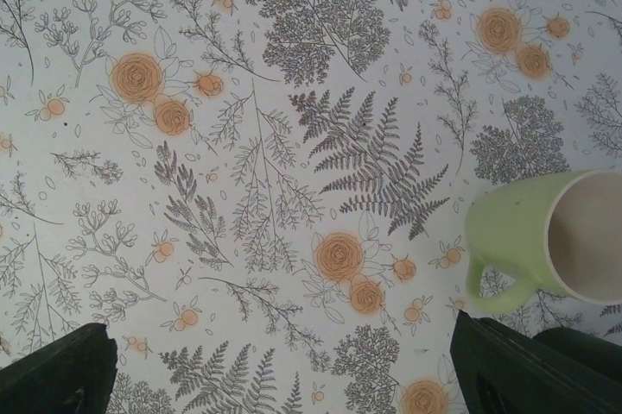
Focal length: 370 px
The light green mug sits 28.8 cm from the gripper's fingertips.
